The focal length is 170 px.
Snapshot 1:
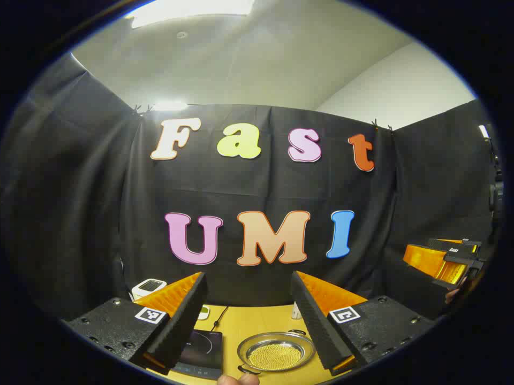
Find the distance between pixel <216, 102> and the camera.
About 209.8 cm from the camera.
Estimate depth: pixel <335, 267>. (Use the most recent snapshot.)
Approximately 79.4 cm.
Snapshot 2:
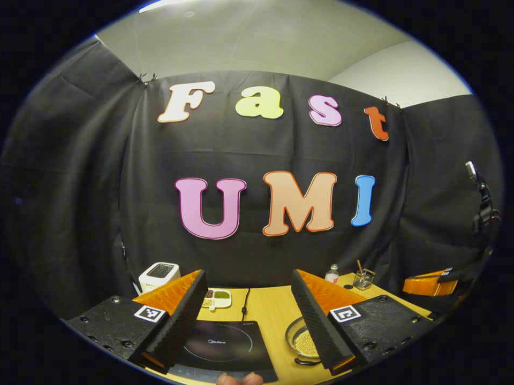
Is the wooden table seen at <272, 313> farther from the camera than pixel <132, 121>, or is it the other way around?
Pixel <132, 121>, by depth.
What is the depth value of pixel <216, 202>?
About 72.5 cm.
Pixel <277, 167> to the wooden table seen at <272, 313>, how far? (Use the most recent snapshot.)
Around 70.4 cm.
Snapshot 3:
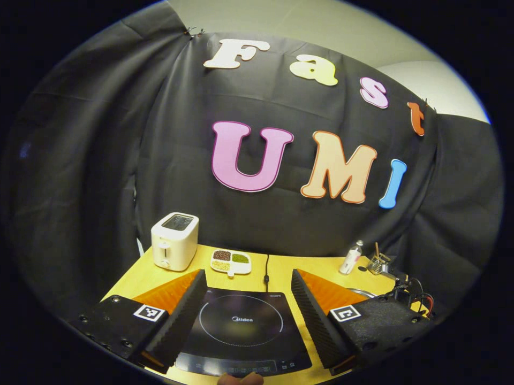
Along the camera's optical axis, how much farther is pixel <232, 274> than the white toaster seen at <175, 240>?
Approximately 7.4 cm.
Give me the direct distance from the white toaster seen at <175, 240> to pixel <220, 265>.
I get 21.5 cm.
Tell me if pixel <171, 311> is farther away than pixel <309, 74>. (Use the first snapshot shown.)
no
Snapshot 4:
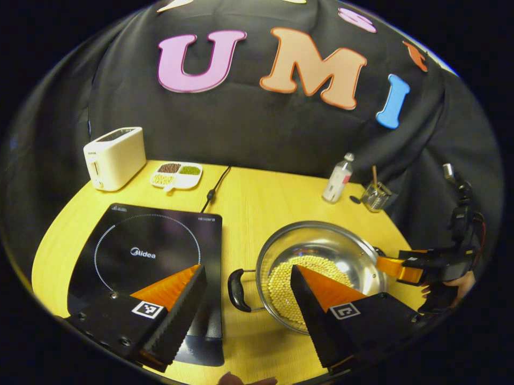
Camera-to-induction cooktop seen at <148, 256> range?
Maybe 21.8 cm.
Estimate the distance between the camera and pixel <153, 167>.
Somewhere near 54.7 cm.
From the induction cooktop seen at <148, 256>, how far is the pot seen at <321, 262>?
The distance is about 32.9 cm.
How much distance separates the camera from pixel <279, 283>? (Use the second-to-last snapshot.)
Roughly 53.9 cm from the viewpoint.
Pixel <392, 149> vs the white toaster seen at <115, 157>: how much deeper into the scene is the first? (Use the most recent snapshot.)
22.0 cm behind.
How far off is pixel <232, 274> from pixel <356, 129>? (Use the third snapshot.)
roughly 85.5 cm
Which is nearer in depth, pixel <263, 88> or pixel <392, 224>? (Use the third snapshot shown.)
Should be pixel <263, 88>.
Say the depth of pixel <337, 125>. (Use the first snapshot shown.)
It's roughly 87.9 cm from the lens.
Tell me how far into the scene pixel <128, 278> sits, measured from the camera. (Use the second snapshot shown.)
Around 64.3 cm.
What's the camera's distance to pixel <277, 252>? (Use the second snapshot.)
74.5 cm.
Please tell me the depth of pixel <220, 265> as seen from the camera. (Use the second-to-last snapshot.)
It's 57.5 cm away.
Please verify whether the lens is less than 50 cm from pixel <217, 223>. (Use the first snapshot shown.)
no
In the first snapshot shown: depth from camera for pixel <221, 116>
The depth is 91.0 cm.
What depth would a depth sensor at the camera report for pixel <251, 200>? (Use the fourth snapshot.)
The camera is 48.2 cm from pixel <251, 200>.
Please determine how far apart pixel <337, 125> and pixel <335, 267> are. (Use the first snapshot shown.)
Around 93.6 cm.
